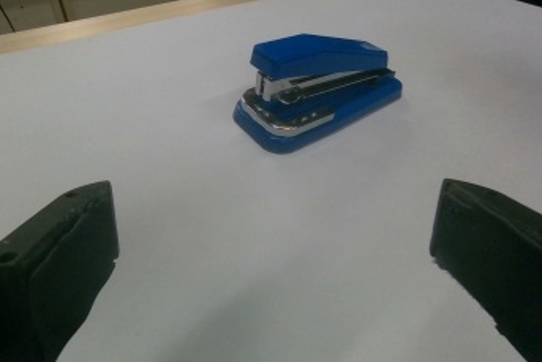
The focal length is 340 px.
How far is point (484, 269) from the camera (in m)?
0.07
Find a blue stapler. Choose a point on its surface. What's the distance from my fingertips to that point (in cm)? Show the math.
Where the fingertips would meet: pixel (268, 195), depth ≈ 11.4 cm
Blue stapler: pixel (326, 81), depth ≈ 23.7 cm
Forward = object depth − fingertip depth = 23.7 − 11.4 = 12.3 cm
Right of the fingertips ≈ 5.1 cm
Down from the fingertips ≈ -7.0 cm
Distance = √(forward² + right² + down²) = √(12.3² + 5.1² + (-7.0)²) = 15.0 cm
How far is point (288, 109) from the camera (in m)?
0.23
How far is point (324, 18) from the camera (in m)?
0.38
